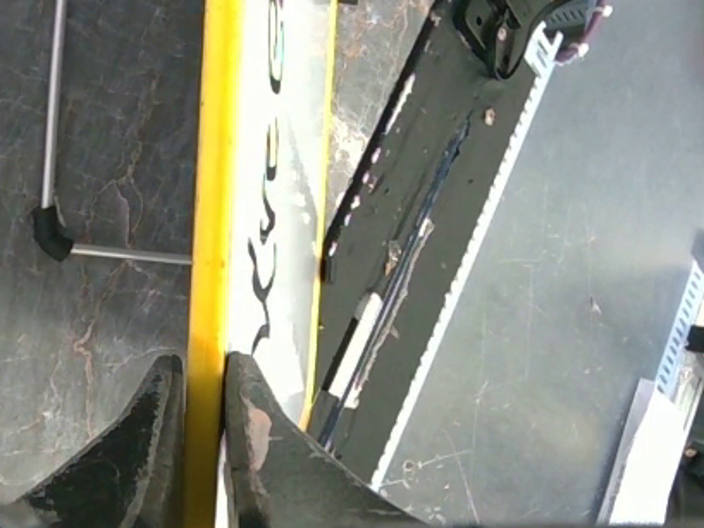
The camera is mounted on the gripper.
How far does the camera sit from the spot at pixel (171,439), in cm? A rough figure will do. 10 cm
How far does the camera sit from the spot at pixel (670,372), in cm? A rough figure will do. 82 cm
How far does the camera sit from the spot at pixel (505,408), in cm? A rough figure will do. 60 cm
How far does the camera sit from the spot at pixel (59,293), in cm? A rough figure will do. 32 cm
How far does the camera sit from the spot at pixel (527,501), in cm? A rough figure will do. 64 cm
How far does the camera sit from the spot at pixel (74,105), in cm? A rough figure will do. 32 cm
